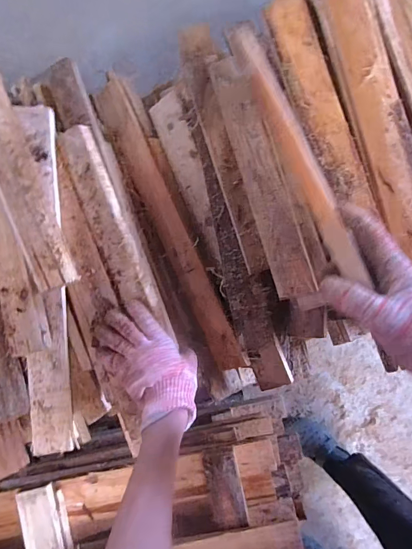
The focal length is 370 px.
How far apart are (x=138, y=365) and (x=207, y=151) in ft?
1.065

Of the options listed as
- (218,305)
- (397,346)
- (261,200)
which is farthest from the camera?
(218,305)

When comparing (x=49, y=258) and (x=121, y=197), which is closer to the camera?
(x=49, y=258)

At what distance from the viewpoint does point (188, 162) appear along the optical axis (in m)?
0.591

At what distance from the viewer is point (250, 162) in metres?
0.512

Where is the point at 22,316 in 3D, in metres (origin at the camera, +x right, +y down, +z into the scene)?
(-0.246, 0.057, 0.505)

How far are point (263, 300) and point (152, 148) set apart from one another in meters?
0.301

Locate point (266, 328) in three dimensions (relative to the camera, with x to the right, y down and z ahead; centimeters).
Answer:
(8.9, 8.0, 53.4)

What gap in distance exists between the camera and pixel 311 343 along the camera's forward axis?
3.341ft

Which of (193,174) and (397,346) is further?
(193,174)

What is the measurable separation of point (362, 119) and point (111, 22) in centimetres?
105.1

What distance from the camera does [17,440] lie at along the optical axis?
53.2 cm

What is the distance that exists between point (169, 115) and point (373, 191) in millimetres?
335

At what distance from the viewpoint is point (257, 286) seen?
20.96 inches

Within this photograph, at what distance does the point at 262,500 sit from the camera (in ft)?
2.018

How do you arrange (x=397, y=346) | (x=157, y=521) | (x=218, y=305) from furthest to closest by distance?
(x=218, y=305), (x=157, y=521), (x=397, y=346)

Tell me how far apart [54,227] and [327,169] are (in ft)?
1.228

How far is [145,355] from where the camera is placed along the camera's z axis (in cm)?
49.6

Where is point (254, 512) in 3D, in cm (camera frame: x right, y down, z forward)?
(8.2, 40.5, 61.3)

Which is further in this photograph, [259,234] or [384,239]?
[259,234]

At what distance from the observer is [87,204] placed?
21.76 inches

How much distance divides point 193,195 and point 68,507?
566 millimetres

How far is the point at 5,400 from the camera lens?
51.5 centimetres
